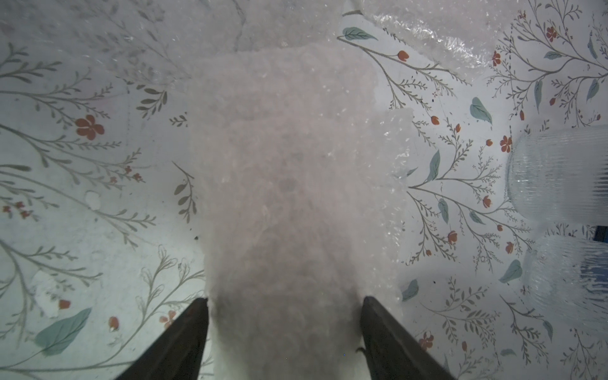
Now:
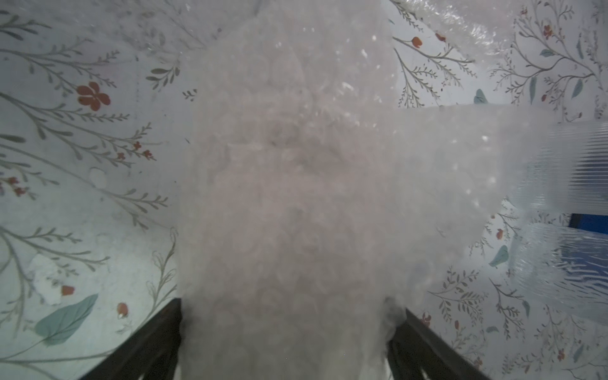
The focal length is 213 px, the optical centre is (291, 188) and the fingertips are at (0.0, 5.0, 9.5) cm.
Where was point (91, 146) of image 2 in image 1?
[88, 171]
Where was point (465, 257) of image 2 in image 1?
[470, 273]
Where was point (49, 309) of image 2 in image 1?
[48, 321]
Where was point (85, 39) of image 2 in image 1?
[83, 78]
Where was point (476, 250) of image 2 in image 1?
[482, 265]
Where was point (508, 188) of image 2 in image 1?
[515, 198]
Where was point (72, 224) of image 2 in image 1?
[69, 243]
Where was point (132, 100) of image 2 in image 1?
[124, 128]
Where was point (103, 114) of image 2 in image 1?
[98, 142]
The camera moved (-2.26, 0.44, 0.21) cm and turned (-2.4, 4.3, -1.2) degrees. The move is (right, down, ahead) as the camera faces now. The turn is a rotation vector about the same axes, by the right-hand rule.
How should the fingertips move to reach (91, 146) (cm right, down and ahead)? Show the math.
In image 1: (88, 171)
Lens distortion: small
With the camera's turn undone = (88, 171) rotated by (2.4, -4.3, 1.2) degrees = (54, 155)
Shift in x = 54 − 91 = -37 px
Pixels from centre = 54 − 291 = -237 px
Depth = (focal length × move right − pixels from centre × move ahead) ÷ shift = (213 × (-2.26) − (-237) × 0.21) ÷ (-37) = (-481.38 − (-49.77)) ÷ (-37) = -431.61 ÷ (-37) = 11.7 cm
Right of the camera = (x − centre x) × depth ÷ focal length = (91 − 291) × 11.7 ÷ 213 = -11.0 cm
Down from the camera = (y − centre y) × depth ÷ focal length = (146 − 188) × 11.7 ÷ 213 = -2.3 cm
From the fingertips = (right, down, depth) − fingertips = (-11.0, -2.3, 11.7) − (0.0, 5.0, 9.5) = (-11.0, -7.3, 2.2) cm
Is that point where the fingertips would close? no
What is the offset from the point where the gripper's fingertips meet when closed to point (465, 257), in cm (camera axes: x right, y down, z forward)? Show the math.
In image 1: (470, 273)
Lens distortion: small
With the camera's turn undone = (470, 273) rotated by (2.4, -4.3, 1.2) degrees = (440, 262)
Shift in x = 440 − 465 = -25 px
Pixels from centre = 440 − 291 = 149 px
Depth = (focal length × move right − pixels from centre × move ahead) ÷ shift = (213 × (-2.26) − 149 × 0.21) ÷ (-25) = (-481.38 − 31.29) ÷ (-25) = -512.67 ÷ (-25) = 20.5 cm
Right of the camera ≈ 16.9 cm
Down from the camera ≈ 6.3 cm
From the fingertips = (right, down, depth) − fingertips = (16.9, 6.3, 20.5) − (0.0, 5.0, 9.5) = (16.9, 1.3, 11.0) cm
Is that point where the fingertips would close? no
